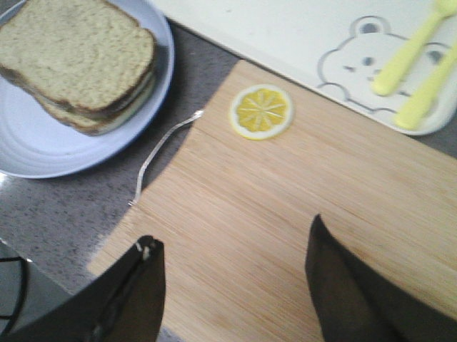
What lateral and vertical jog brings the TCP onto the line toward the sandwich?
13.7 centimetres left, 5.0 centimetres up

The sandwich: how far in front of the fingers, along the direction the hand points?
23.7 centimetres

